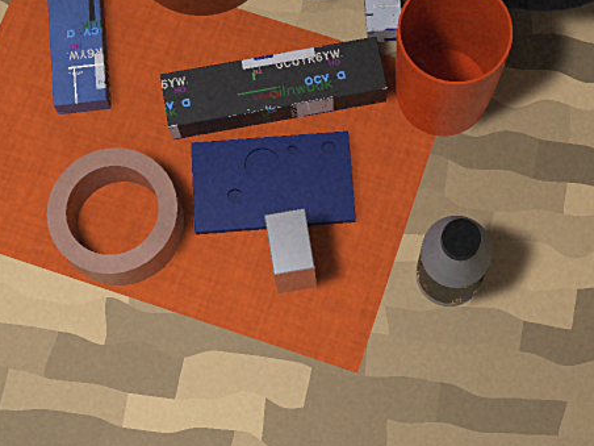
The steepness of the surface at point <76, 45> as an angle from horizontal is 0 deg.
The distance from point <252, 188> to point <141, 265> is 12 centimeters.
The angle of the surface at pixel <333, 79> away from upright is 90 deg.
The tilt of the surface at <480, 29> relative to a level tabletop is 88 deg.
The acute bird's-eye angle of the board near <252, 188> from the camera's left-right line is 4 deg.
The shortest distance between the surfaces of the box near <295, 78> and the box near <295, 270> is 10 centimeters.
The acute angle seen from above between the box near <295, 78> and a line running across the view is 10 deg.
